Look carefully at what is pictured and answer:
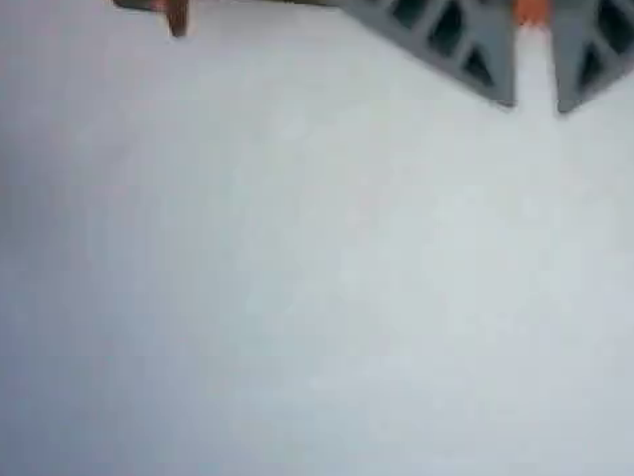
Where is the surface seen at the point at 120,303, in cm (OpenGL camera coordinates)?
(-6.0, -2.0, -18.7)

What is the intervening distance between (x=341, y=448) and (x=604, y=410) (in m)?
0.08

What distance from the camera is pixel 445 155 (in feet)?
0.68

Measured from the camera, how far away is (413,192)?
20.1cm

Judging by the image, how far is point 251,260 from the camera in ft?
0.63

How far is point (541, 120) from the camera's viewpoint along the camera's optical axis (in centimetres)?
21.2

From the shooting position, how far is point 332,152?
208 millimetres

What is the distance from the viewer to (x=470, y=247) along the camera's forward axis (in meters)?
0.19

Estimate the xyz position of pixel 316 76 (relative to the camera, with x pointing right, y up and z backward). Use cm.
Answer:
(0.0, 5.9, -22.1)

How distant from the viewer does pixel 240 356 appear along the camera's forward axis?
7.09 inches

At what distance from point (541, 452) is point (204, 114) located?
0.15 metres

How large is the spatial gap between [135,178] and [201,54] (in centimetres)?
5.6

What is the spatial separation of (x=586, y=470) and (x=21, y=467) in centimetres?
15.4

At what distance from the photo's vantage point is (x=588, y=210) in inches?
7.78

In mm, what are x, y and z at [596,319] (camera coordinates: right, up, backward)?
(85, -25, -184)

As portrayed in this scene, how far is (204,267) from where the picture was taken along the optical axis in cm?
19.1

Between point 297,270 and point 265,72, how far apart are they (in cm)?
7.9

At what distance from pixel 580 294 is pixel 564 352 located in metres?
0.02
